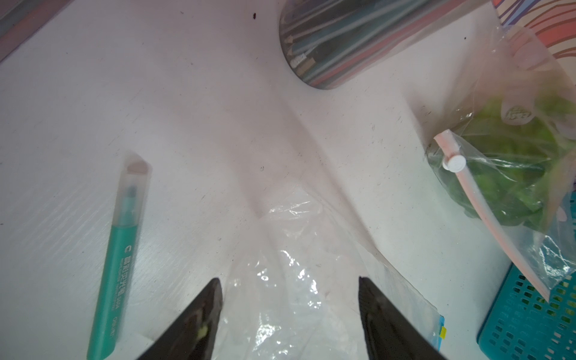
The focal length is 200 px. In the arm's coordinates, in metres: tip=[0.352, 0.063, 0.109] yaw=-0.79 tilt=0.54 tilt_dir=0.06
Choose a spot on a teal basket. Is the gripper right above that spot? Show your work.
Teal basket: pixel (508, 340)
Where the gripper would land: (251, 228)
Gap right in the picture ≈ 0.362 m
Gap up in the picture ≈ -0.189 m
Picture right, in the arm's axes = (cos(yaw), sin(yaw)) = (cos(-0.79), sin(-0.79)) = (0.704, -0.710)
Picture up, in the arm's axes = (-sin(yaw), cos(yaw)) = (0.710, 0.704)
Move = gap right · picture right + gap up · picture up = 0.362 · (0.704, -0.710) + (-0.189) · (0.710, 0.704) = (0.121, -0.390) m
Goal = tip + move = (0.352, 0.063) + (0.121, -0.390) = (0.473, -0.327) m
Length of the move = √(0.121² + (-0.390)²) = 0.408 m
Lined up (within 0.02 m)? 0.408 ≥ 0.02, so no
